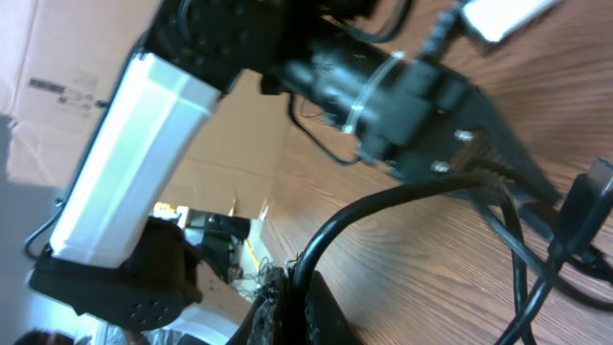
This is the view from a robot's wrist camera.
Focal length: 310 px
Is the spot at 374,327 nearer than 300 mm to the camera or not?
no
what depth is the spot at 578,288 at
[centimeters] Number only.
27.2
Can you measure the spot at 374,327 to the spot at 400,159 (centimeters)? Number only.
40.6
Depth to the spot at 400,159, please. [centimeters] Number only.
17.6
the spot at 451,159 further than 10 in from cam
no
